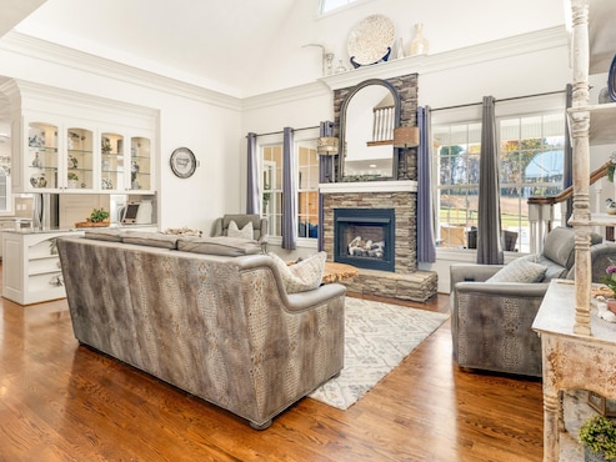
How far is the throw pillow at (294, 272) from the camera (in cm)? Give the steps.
Edge pixels: (268, 255), (326, 255)
Real size ≈ 36.7 cm
Size in pixels = 326 − 268 = 58 px
Focal length ≈ 410 px
Distance from the camera = focal length × real size ÷ size in pixels = 410 × 36.7 ÷ 58 = 259.4 cm
